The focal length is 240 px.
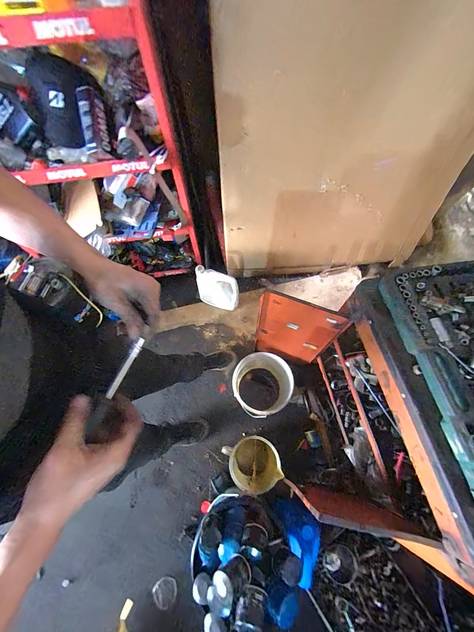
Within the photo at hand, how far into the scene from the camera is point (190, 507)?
112.6cm

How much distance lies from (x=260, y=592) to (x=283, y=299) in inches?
31.53

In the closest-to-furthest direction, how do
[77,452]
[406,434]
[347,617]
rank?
[77,452] → [406,434] → [347,617]

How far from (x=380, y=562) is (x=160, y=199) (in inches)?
69.14

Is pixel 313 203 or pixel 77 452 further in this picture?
pixel 313 203

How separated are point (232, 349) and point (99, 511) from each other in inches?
39.76

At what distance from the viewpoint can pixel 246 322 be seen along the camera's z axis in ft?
4.909

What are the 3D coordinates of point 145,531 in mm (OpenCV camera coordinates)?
(-420, 985, 1121)

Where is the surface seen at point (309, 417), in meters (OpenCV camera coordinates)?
(0.361, 0.502, 1.214)

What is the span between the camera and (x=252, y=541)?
69.9 centimetres

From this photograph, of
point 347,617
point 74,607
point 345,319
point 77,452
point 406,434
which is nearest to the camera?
point 77,452

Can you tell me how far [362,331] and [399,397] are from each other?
180 millimetres

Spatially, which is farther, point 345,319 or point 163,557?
point 163,557

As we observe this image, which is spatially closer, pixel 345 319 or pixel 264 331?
pixel 345 319

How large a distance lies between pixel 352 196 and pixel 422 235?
2.728 feet

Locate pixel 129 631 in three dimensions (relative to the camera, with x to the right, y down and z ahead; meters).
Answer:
(-0.413, 1.215, 0.942)

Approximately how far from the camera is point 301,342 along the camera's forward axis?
3.227ft

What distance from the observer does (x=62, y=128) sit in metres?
0.819

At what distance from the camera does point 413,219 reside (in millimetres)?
1642

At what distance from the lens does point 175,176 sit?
945mm

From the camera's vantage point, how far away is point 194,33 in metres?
0.718

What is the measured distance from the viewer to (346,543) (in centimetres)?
97.6

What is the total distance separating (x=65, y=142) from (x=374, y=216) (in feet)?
4.738
